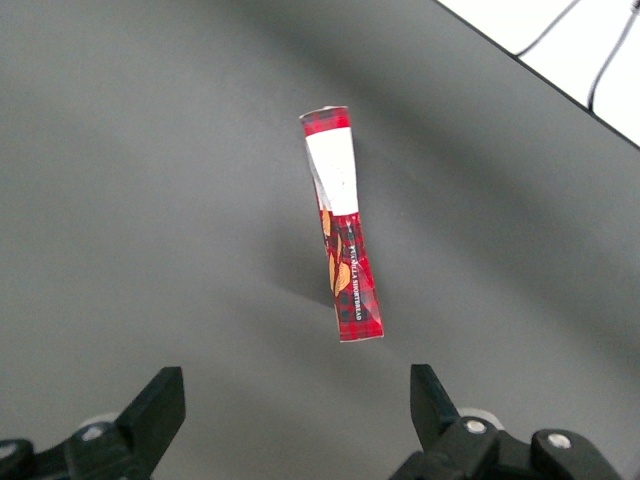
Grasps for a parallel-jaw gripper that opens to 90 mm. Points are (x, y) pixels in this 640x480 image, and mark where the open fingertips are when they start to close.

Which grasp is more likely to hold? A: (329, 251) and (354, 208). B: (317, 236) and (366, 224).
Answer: B

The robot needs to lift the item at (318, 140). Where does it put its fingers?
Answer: [[313, 233], [370, 223]]

